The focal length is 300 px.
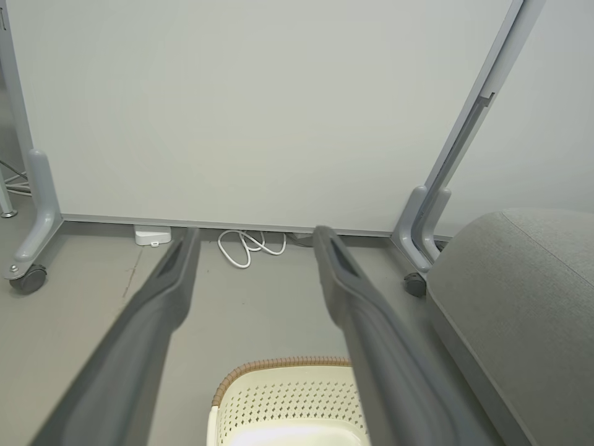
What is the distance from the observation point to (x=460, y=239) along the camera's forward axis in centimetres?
64.6

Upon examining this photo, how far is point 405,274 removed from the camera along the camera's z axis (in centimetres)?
93.4

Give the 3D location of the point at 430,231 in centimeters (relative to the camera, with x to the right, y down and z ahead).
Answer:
(40.6, 2.6, 96.6)

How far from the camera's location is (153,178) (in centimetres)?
69.0

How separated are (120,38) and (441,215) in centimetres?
94.3

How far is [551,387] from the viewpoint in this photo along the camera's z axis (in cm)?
44.1

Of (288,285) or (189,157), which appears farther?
(288,285)

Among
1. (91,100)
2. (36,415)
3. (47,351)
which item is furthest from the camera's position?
(91,100)

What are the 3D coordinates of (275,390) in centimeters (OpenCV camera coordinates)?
(-3.2, 25.3, 45.9)

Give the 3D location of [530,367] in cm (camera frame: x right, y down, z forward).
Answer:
(34.5, 21.4, 47.2)

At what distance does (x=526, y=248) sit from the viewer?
52.3 centimetres

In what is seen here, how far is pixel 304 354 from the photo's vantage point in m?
0.636

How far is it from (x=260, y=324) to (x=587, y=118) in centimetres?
100.7

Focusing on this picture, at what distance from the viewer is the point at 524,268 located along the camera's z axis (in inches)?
20.13

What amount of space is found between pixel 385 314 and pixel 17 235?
97.4cm

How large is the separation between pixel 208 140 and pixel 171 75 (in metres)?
0.151

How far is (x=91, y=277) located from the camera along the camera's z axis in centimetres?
65.4

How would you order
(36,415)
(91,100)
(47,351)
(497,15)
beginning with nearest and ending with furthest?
(36,415), (47,351), (91,100), (497,15)

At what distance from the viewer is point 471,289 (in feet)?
1.947

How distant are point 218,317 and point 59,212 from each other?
47.8cm

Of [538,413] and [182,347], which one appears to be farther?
[182,347]

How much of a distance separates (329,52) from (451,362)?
717 millimetres

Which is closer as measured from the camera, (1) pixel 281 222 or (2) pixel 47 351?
(2) pixel 47 351
